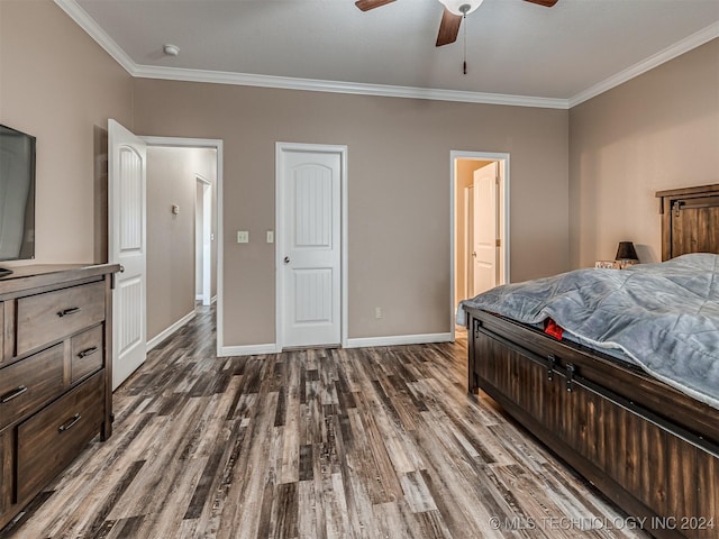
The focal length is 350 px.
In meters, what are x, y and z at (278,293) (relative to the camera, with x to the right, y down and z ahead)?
(-0.82, 0.24, 3.58)

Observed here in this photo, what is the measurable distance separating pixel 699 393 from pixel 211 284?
662 cm

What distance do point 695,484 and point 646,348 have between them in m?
0.42

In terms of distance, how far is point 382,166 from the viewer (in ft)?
12.4

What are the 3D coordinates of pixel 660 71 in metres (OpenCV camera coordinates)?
(2.65, -1.75, 3.12)

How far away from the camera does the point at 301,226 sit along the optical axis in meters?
3.68

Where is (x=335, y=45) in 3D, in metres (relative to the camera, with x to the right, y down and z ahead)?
(-0.20, -1.84, 2.91)

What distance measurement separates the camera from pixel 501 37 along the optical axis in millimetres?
2822

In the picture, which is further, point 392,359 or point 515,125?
point 515,125

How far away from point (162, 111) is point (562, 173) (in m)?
4.36

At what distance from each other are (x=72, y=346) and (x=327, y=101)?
304cm

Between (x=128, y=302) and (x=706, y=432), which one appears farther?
(x=128, y=302)

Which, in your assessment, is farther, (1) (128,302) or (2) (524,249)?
(2) (524,249)

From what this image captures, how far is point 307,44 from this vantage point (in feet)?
9.49

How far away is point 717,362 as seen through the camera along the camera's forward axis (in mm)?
1035

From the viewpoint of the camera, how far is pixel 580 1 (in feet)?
7.81

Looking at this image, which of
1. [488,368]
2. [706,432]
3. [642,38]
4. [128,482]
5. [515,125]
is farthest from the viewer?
[515,125]

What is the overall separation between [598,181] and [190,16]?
13.4 feet

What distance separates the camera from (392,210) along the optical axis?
381 cm

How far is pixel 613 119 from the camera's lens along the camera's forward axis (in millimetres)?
3600

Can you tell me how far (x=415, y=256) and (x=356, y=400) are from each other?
1850mm

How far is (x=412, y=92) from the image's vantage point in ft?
12.3

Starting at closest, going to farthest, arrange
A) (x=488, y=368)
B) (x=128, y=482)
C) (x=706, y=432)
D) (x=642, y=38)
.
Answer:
(x=706, y=432) < (x=128, y=482) < (x=488, y=368) < (x=642, y=38)
